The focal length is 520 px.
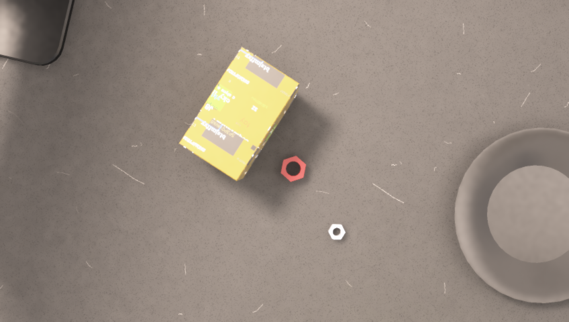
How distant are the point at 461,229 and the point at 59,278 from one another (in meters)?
0.459

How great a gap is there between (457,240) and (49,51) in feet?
1.676

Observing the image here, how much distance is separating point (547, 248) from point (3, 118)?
0.639 meters

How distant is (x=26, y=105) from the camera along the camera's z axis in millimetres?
593

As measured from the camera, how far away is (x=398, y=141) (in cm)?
59.5

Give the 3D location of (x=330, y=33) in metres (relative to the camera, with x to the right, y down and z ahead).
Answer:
(0.053, -0.147, 0.595)

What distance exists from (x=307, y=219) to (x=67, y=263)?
0.280 meters

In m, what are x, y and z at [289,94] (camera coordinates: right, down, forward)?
(0.005, -0.065, 0.513)

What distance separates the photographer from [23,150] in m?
0.593

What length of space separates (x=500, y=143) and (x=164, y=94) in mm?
384

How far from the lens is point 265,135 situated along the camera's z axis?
1.682 ft

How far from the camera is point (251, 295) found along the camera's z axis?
59.4cm

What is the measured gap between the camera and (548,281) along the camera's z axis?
22.96 inches

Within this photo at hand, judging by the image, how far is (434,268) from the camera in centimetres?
59.5

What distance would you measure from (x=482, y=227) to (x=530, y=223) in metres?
0.057

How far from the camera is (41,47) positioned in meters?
0.584

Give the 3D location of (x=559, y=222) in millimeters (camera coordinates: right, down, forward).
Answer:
(314, 70, 591)

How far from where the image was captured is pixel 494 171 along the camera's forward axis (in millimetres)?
585
